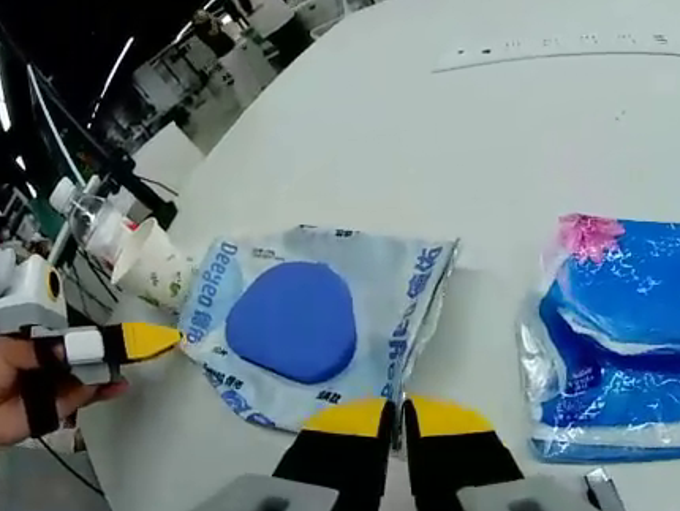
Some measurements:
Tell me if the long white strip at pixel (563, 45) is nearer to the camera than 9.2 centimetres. No.
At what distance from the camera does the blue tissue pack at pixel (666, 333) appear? 7.4 centimetres.
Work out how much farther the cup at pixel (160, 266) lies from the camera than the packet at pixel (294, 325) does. 5.3 centimetres.
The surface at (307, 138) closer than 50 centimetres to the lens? Yes.
